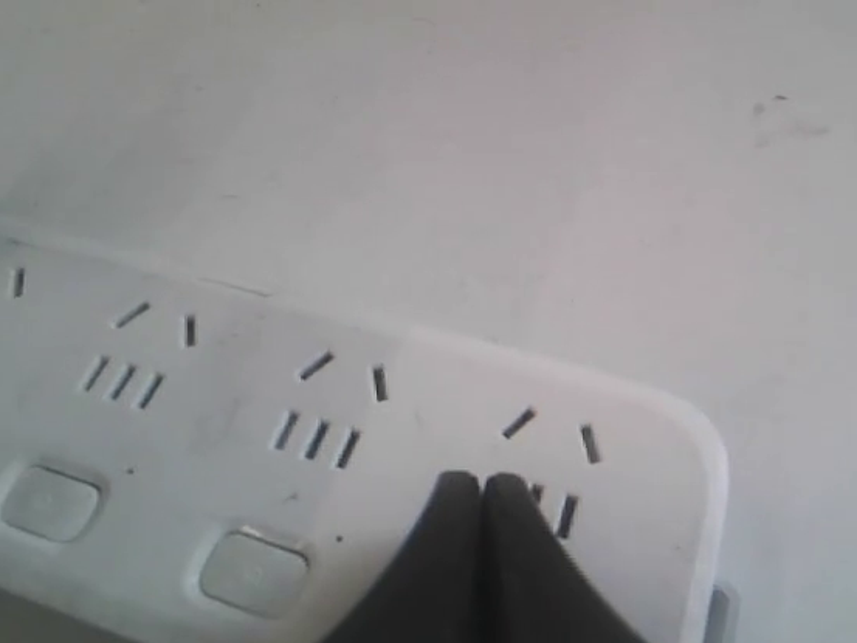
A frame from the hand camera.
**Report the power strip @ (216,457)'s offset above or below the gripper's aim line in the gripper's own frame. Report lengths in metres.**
Up 0.006 meters.

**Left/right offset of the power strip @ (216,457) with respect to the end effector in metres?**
Left 0.046 meters.

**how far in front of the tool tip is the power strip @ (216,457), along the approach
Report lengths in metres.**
0.016 meters.

